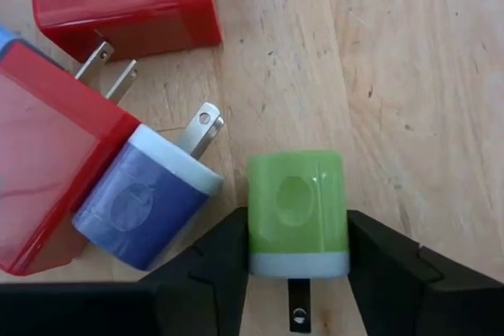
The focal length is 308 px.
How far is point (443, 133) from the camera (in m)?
0.116
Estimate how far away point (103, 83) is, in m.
0.114
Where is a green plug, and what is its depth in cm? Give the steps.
Location: (297, 210)
Edge pixels: (297, 152), (299, 278)
Apparent size = √((299 - 297)² + (278 - 152)²) = 126 px
Physical size ≈ 3.4 cm
Depth = focal length × physical size / apparent size = 308 × 3.4 / 126 = 8.3 cm
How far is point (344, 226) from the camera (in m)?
0.086
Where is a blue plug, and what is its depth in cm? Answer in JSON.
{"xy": [145, 205], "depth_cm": 8.3}
